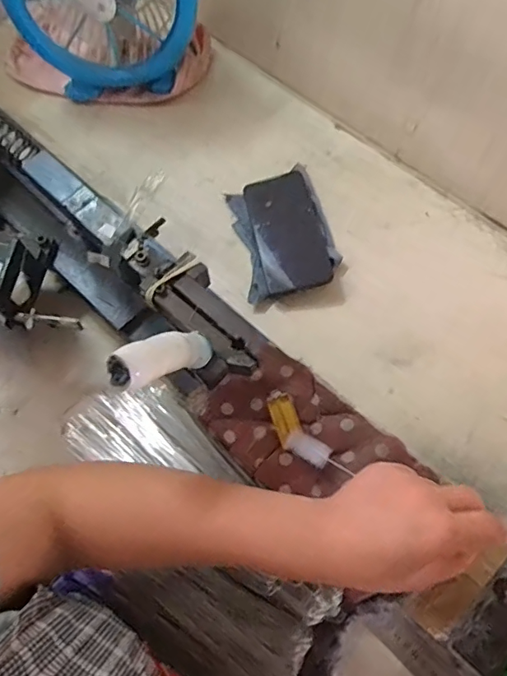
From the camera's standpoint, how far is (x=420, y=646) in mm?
444

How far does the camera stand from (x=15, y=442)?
0.537m

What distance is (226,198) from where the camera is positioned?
0.632 metres

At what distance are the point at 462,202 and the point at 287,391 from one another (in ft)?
1.143

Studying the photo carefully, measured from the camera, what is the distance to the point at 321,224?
59.1 cm

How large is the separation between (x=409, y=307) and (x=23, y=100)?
2.087 feet

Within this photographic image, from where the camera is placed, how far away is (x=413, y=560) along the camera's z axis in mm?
306

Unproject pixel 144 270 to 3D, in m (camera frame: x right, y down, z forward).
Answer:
(-0.093, -0.058, 0.421)

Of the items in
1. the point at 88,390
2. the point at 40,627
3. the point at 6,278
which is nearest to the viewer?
the point at 40,627

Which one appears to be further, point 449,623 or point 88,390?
point 88,390

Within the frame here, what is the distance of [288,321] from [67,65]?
0.474m

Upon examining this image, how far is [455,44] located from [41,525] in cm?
56.4

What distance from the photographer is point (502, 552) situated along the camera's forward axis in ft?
1.353

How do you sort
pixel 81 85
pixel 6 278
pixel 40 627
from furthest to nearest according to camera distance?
1. pixel 81 85
2. pixel 6 278
3. pixel 40 627

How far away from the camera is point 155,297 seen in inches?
16.05

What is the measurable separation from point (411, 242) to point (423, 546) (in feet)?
1.307

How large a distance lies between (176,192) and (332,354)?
11.51 inches

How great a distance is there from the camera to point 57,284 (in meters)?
0.597

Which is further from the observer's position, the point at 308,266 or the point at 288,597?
the point at 308,266

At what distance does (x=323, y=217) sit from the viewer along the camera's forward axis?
60.4 cm

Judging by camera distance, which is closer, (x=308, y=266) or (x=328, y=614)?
(x=328, y=614)

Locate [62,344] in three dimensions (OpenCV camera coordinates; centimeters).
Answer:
(-21.8, 0.7, 56.2)

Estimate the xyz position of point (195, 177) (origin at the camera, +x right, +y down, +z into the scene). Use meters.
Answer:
(-0.077, -0.213, 0.655)
